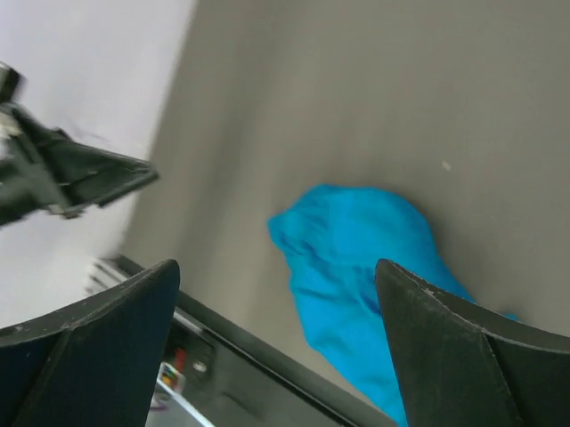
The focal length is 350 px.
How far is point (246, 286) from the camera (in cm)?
54.9
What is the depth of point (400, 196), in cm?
43.5
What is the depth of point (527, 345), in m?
0.061
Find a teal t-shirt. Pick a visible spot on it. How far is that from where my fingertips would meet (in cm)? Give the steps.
Where the fingertips would meet: pixel (276, 263), depth ≈ 14.9 cm
Teal t-shirt: pixel (365, 258), depth ≈ 39.6 cm
Ahead = object depth - fingertip depth = 39.6 - 14.9 = 24.7 cm
Right of the fingertips ≈ 9.5 cm
Down from the fingertips ≈ 2.8 cm
Distance = √(ahead² + right² + down²) = √(24.7² + 9.5² + 2.8²) = 26.6 cm
